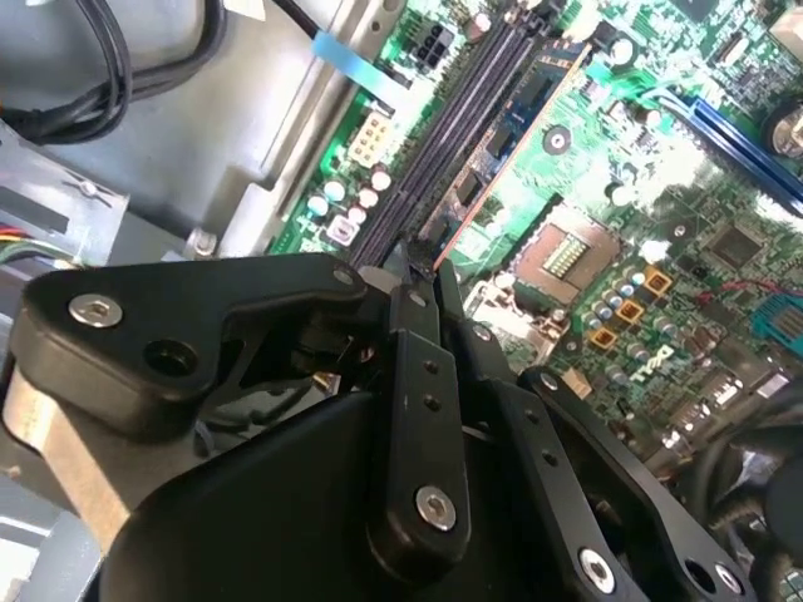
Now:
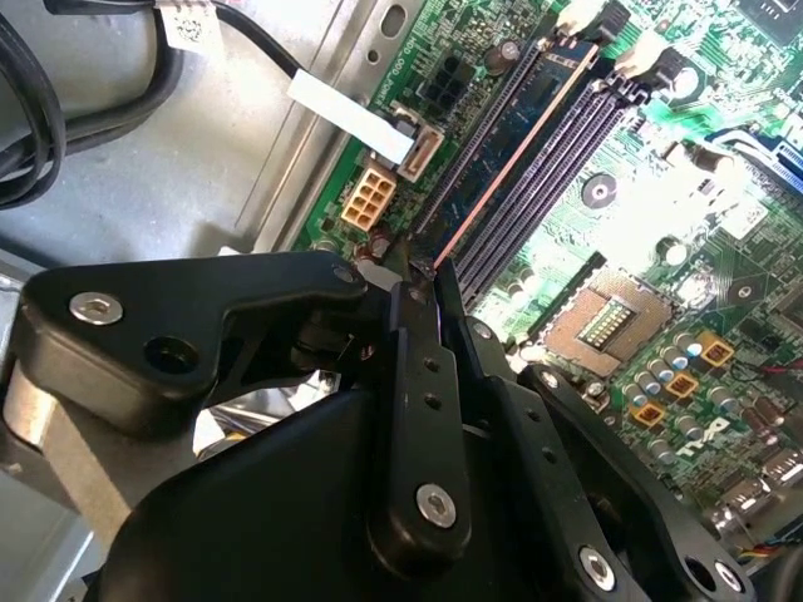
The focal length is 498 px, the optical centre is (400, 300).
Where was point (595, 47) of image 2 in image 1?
[546, 18]
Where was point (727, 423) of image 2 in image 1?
[671, 351]
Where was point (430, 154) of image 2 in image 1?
[421, 106]
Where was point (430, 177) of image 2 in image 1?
[421, 126]
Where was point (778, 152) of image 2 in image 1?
[695, 108]
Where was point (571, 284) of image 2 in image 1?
[536, 220]
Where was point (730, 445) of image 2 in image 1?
[676, 372]
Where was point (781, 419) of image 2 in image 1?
[713, 343]
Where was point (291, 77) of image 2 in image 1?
[312, 38]
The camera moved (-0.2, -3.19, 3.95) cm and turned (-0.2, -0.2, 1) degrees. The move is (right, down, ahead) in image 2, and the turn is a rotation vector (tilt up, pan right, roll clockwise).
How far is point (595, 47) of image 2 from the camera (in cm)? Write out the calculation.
Match in image 1: (546, 18)
Lens distortion: small
Corrected for the turn = (546, 18) rotated by (0.2, 0.2, -1) degrees = (543, 13)
Parallax in x = 543 - 595 = -52 px
Pixels from centre = 543 - 400 = 143 px
Depth = (focal length · move right - pixels from centre · move ahead) / parallax = (498 · (-0.2) - 143 · 3.95) / (-52) = (-99.6 - 564.85) / (-52) = -664.45 / (-52) = 12.8 cm
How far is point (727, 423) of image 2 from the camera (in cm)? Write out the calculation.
Match in image 1: (671, 351)
Lens distortion: small
Corrected for the turn = (671, 351) rotated by (0.2, 0.2, -1) degrees = (674, 345)
Parallax in y = 345 - 423 = -78 px
Pixels from centre = 345 - 300 = 45 px
Depth = (focal length · move down - pixels from centre · move ahead) / parallax = (498 · (-3.19) - 45 · 3.95) / (-78) = (-1588.62 - 177.75) / (-78) = -1766.37 / (-78) = 22.6 cm
